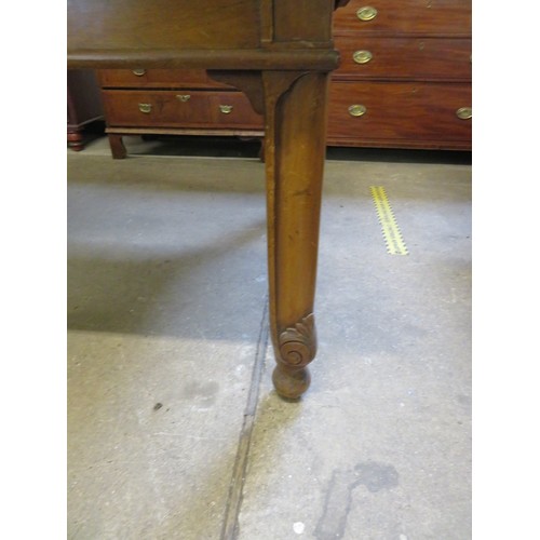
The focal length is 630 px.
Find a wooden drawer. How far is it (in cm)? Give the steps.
Position in the image: (178, 109)
Edges: (104, 105), (261, 117)
Apparent size = √((261 - 104)² + (117 - 105)²) = 157 px
Physical size ≈ 57.6 cm
Distance from the camera = focal length × physical size / apparent size = 630 × 57.6 / 157 = 231.1 cm
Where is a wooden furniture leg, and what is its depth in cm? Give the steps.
Position in the image: (295, 217)
Edges: (292, 395), (295, 75)
Apparent size = √((295 - 292)² + (395 - 75)²) = 320 px
Physical size ≈ 58.4 cm
Distance from the camera = focal length × physical size / apparent size = 630 × 58.4 / 320 = 115.0 cm
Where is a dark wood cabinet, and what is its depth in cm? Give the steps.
Position in the image: (81, 105)
Edges: (77, 150), (85, 69)
Apparent size = √((85 - 77)² + (150 - 69)²) = 81 px
Physical size ≈ 33.3 cm
Distance from the camera = focal length × physical size / apparent size = 630 × 33.3 / 81 = 259.0 cm
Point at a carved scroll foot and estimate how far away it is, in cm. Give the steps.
Position in the image: (295, 359)
Edges: (286, 397), (305, 316)
Apparent size = √((305 - 286)² + (397 - 316)²) = 83 px
Physical size ≈ 16.4 cm
Distance from the camera = focal length × physical size / apparent size = 630 × 16.4 / 83 = 124.5 cm
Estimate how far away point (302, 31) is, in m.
1.065
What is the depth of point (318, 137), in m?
1.115
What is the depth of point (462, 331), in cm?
145.2
